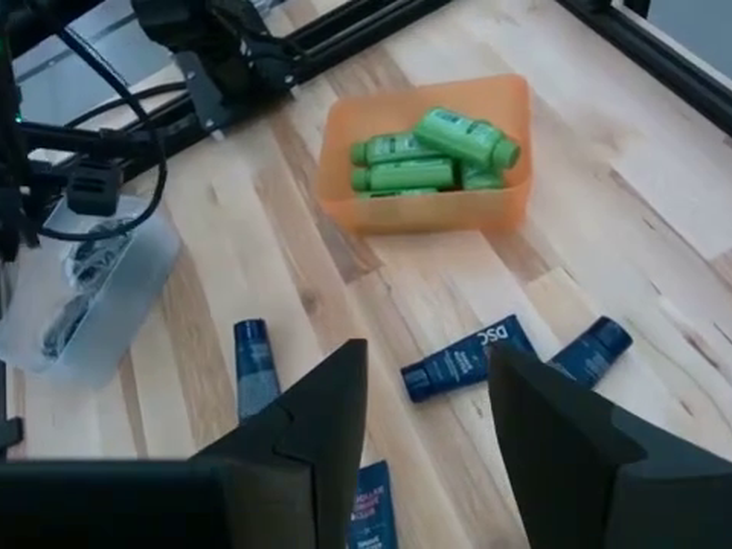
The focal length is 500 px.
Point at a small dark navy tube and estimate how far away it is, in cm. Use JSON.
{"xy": [450, 371], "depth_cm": 37.7}
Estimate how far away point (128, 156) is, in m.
0.598
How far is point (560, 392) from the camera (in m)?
0.078
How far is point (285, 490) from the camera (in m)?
0.048
